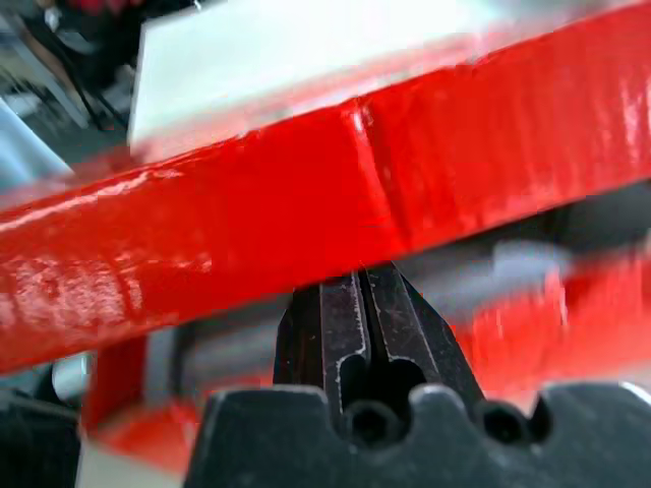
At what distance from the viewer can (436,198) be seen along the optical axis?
0.252 ft

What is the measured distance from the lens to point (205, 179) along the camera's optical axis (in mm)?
71

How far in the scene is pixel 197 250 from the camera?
0.074 meters

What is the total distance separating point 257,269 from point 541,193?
2.27 inches

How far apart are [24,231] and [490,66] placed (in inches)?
3.62

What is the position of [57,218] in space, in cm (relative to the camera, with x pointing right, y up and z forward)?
(-4.8, 0.5, 7.3)

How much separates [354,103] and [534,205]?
0.041 meters

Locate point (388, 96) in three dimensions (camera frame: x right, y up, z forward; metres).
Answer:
(0.012, 0.027, 0.073)

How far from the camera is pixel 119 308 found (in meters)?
0.077

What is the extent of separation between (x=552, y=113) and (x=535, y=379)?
3.74 inches

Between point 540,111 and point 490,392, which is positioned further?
point 490,392

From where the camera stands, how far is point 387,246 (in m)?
0.077

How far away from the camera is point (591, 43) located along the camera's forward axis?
7.2 centimetres

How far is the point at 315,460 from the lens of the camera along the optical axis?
0.144 ft

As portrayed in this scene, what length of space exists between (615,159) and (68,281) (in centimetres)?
11.0

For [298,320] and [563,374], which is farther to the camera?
[563,374]

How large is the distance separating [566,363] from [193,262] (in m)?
0.130

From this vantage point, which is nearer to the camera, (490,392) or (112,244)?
(112,244)

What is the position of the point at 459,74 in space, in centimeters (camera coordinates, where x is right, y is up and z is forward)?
(2.5, 3.1, 7.3)

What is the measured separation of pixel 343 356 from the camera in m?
0.060

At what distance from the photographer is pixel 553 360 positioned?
0.136m
